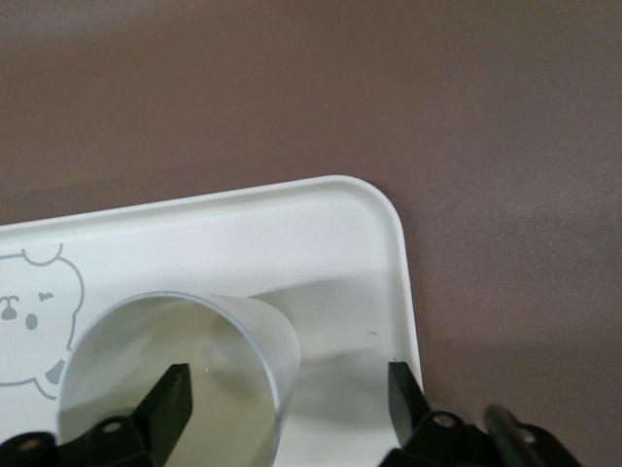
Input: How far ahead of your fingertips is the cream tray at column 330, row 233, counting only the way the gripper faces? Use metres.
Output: 0.037 metres in the pointing direction.
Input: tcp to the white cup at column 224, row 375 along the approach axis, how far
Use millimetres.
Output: Roughly 35 millimetres.
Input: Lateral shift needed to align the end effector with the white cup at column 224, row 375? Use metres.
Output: It comes to 0.037 metres left.
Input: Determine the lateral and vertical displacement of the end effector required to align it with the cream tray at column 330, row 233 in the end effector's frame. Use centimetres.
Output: Move the gripper 2.0 centimetres right and 5.6 centimetres up.
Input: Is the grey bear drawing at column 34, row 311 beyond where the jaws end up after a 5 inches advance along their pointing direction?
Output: No.
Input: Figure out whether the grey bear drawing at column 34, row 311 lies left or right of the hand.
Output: Should be left.
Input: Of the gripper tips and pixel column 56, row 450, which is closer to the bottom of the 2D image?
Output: Pixel column 56, row 450 is closer to the bottom edge than the gripper tips.
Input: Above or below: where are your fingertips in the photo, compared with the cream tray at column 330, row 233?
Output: The fingertips appear below the cream tray at column 330, row 233 in the photo.
